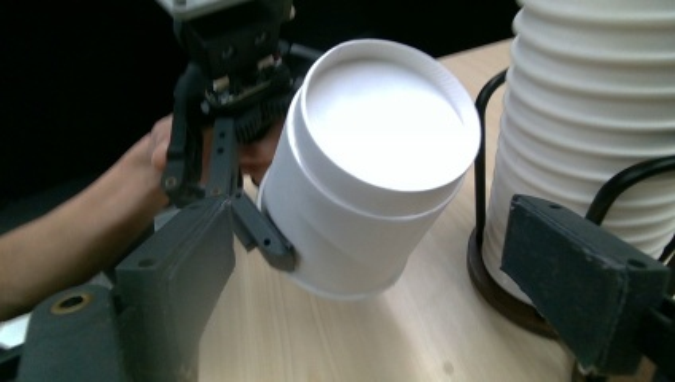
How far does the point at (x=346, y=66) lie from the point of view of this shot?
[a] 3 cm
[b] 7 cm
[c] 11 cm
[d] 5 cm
c
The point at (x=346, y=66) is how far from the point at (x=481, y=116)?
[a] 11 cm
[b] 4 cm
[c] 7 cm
a
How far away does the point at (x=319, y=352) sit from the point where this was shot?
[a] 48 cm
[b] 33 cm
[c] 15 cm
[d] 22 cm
d
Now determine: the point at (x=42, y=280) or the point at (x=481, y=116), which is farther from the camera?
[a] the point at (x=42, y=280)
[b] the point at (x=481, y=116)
a
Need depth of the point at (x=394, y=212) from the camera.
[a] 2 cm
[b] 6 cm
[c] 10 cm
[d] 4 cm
c
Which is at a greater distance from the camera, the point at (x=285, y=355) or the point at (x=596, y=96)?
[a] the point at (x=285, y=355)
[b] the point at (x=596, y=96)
a
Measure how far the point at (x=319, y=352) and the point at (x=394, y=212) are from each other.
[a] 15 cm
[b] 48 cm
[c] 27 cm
a
